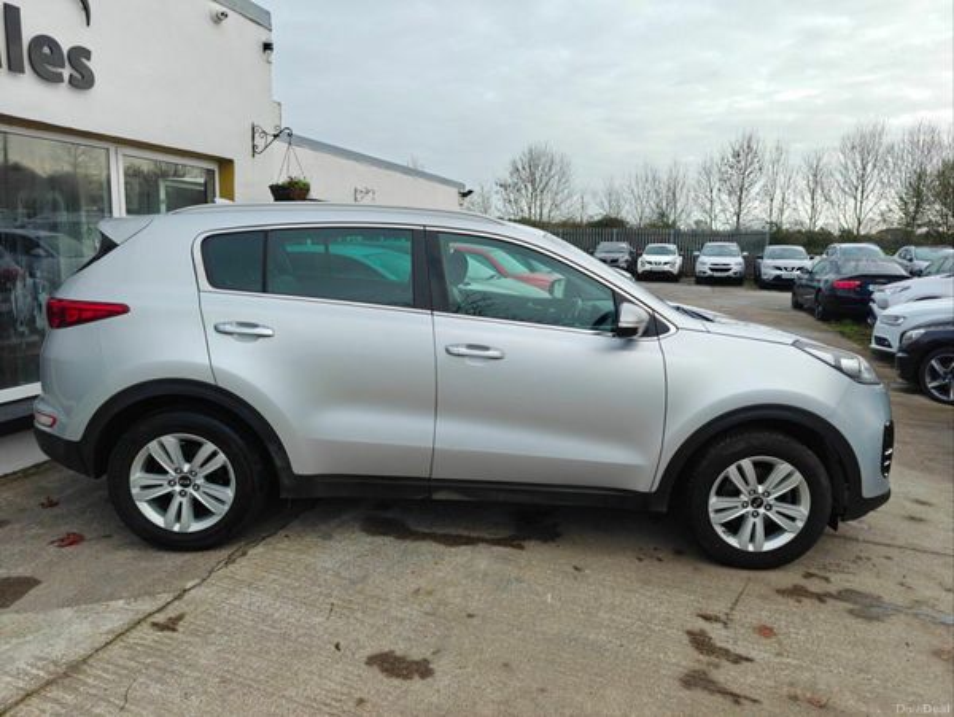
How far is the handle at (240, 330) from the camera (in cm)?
290.8
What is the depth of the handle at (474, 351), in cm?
292.1
